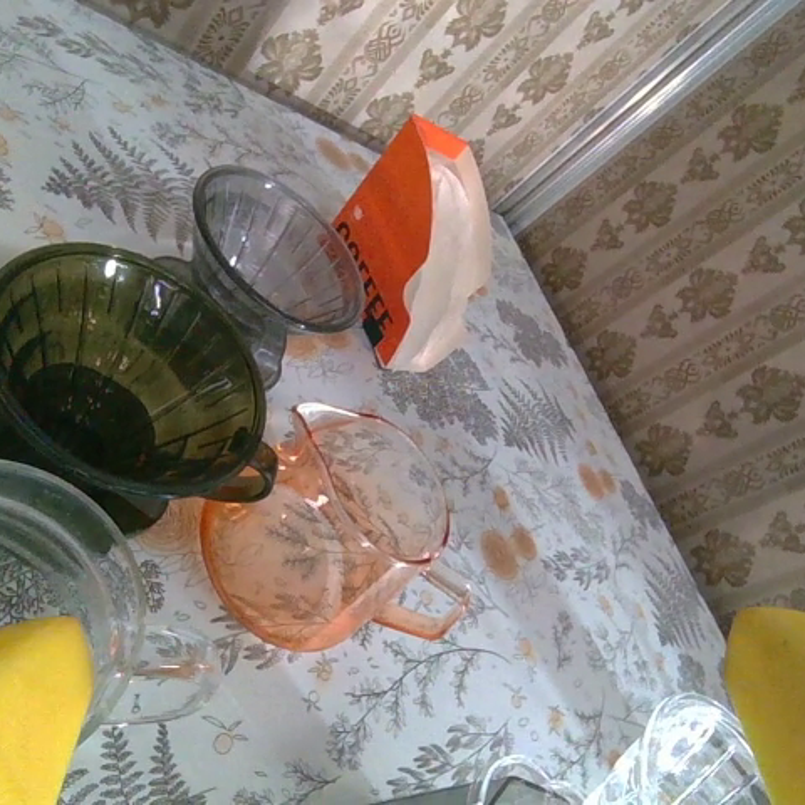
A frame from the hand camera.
Increasing the gripper's distance from the green dripper at (123,361) requires a lateral move to the right.
To come in line with the gripper, the pink jug at (322,552) has to travel across the image to the right.
The way the pink jug at (322,552) must go, vertically in the frame, to land at the green dripper at (123,361) is up.
